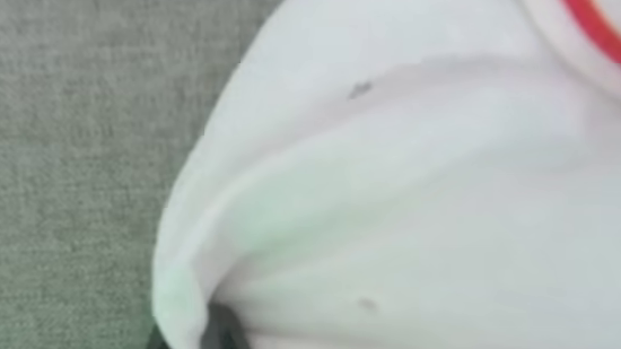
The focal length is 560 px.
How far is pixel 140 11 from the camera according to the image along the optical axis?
0.359 feet

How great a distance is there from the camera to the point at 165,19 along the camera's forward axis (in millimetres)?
110

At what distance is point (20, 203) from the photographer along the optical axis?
10.5 cm

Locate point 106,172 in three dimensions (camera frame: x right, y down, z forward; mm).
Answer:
(-41, -1, 108)

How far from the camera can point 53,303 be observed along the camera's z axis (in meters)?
0.104

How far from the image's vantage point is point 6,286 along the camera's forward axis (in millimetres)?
103

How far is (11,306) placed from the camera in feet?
0.338

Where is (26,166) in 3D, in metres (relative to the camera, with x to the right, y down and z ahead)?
(-0.057, -0.002, 0.105)

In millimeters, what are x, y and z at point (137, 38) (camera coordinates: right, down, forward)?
(-35, -27, 109)

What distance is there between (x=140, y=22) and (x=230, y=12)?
0.018 meters

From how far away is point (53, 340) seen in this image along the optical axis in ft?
0.342

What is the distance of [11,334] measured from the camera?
0.337ft

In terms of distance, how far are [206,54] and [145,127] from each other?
1.9 centimetres

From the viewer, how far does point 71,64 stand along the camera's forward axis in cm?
10.7
